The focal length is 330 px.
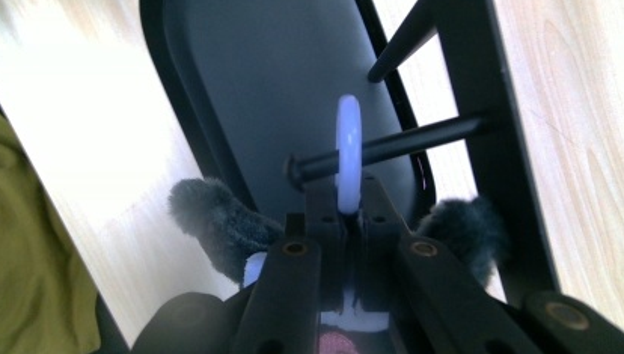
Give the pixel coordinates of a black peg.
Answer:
(401, 140)

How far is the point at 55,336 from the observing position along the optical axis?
374mm

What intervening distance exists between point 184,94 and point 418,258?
24.0 cm

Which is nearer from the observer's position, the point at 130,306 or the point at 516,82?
the point at 516,82

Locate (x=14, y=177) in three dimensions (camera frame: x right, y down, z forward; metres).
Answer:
(-0.301, 0.000, 0.327)

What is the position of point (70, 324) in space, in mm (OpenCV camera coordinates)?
(-279, 171, 374)

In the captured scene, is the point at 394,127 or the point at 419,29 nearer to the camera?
the point at 419,29

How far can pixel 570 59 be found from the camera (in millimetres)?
233

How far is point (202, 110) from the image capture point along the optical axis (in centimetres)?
25.9

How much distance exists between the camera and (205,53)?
251 millimetres

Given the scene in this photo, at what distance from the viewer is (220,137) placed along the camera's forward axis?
0.262 metres

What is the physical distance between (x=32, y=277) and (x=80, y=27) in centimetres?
26.5

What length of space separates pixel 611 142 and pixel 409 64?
6.30 inches

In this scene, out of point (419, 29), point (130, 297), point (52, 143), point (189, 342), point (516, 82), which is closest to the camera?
point (189, 342)

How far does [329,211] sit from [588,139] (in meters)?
0.257

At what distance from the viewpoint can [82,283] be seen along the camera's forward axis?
1.203 ft

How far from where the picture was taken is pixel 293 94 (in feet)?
0.823

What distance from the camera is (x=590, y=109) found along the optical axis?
0.781ft
